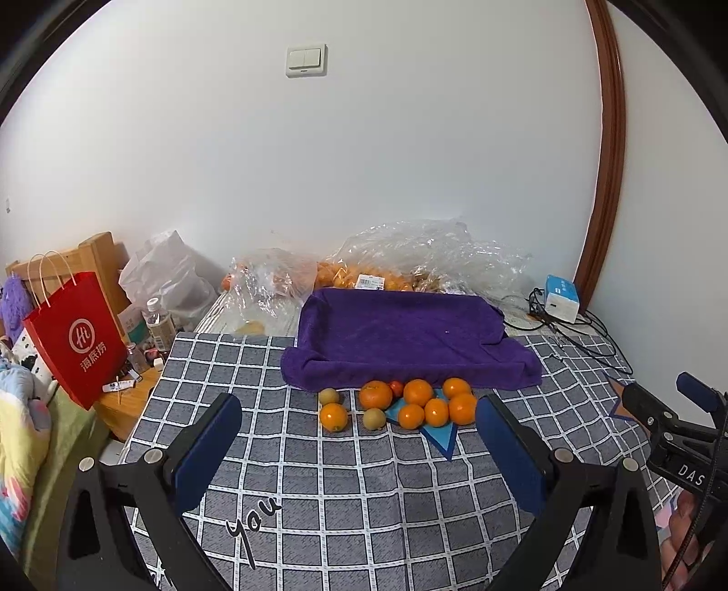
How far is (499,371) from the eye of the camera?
365 mm

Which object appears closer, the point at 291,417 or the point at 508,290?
the point at 291,417

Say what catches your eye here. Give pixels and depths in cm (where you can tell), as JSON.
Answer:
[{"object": "small red tomato", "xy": [396, 388], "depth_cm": 35.3}, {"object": "purple towel", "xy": [401, 332], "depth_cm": 47.4}, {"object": "red paper bag", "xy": [78, 336]}]

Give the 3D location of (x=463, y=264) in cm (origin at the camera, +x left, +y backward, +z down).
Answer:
(-22.9, -58.1, -11.1)

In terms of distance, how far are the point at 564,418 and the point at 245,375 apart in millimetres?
476

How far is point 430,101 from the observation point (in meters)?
0.458

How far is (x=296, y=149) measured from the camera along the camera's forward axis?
0.525 meters

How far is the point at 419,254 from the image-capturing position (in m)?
0.605

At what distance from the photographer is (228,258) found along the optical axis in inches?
26.19

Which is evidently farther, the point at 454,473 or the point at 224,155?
the point at 224,155

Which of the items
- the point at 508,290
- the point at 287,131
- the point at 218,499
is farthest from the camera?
the point at 508,290

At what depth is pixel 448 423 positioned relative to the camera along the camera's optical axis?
0.327m

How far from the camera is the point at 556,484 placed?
5.0cm

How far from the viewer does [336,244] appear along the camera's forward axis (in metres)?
0.644

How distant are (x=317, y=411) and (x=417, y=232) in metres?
0.445

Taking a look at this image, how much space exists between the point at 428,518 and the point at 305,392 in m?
0.222

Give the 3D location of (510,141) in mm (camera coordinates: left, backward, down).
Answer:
(-352, -488, -405)

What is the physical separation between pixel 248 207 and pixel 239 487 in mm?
586
